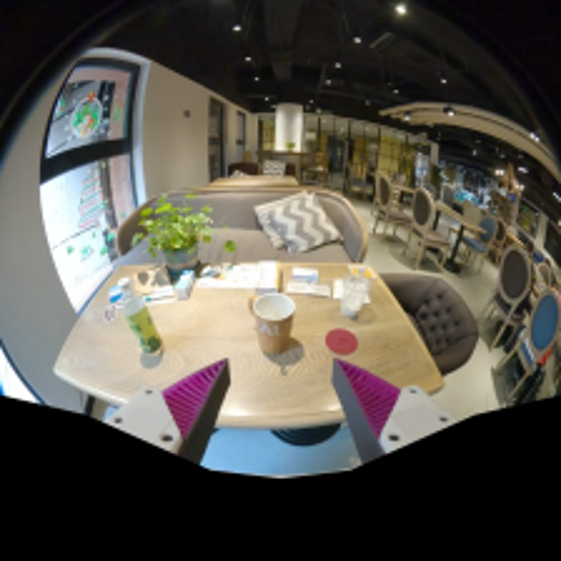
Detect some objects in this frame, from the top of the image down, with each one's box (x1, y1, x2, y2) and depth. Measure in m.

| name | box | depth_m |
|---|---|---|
| grey zigzag pillow | [263, 160, 286, 175] | 3.698 |
| green potted plant | [431, 165, 443, 198] | 4.568 |
| wooden dining chair | [373, 175, 411, 240] | 2.767 |
| grey sofa | [115, 185, 368, 265] | 1.656 |
| wooden dining chair | [403, 188, 451, 273] | 2.023 |
| grey zigzag pillow | [268, 193, 343, 253] | 1.446 |
| green potted plant | [130, 195, 213, 278] | 0.663 |
| dark tufted armchair | [381, 273, 478, 376] | 0.799 |
| clear plastic cup | [341, 275, 371, 318] | 0.608 |
| white paper | [286, 280, 331, 298] | 0.737 |
| brown paper cup | [250, 293, 296, 353] | 0.515 |
| red round coaster | [326, 328, 358, 356] | 0.553 |

